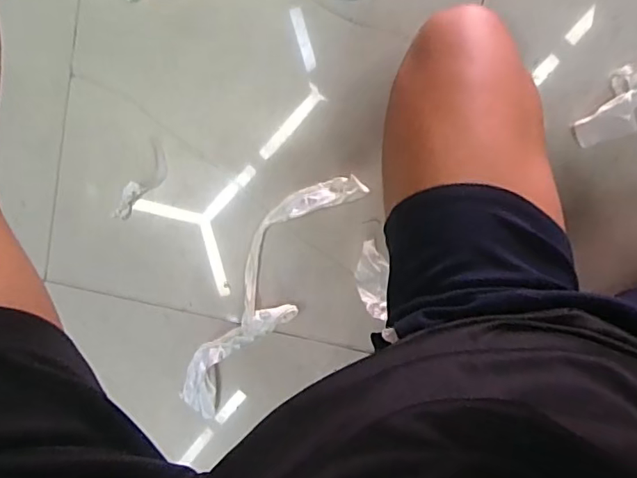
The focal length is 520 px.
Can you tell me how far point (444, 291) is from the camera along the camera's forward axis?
0.52 metres

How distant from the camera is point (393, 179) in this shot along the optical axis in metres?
0.59

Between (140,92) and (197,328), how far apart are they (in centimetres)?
39.0

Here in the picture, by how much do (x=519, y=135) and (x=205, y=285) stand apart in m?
0.53

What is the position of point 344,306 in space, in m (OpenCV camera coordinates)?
(0.041, 0.110, 0.844)

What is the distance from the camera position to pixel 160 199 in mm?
827

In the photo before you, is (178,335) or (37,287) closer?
(37,287)

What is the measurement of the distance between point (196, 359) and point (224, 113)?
1.333 ft

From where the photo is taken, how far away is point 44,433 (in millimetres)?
188

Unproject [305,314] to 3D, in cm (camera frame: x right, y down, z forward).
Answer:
(-2.2, 12.3, 83.6)

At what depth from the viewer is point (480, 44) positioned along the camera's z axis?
0.58 m

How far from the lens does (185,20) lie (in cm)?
80.2

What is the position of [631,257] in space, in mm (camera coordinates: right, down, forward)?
(475, 29, 813)

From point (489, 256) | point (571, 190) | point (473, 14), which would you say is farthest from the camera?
point (571, 190)

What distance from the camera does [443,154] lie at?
0.54 meters

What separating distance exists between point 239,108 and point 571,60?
0.50 metres

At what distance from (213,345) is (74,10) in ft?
1.88

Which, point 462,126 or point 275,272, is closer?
point 462,126

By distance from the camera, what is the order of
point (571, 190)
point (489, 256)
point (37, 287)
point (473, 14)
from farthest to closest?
point (571, 190) → point (473, 14) → point (489, 256) → point (37, 287)

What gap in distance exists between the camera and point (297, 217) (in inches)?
31.77

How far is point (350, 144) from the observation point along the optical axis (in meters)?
0.82

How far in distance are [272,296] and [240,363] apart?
12.5 centimetres

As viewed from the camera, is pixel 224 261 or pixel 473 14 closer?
pixel 473 14
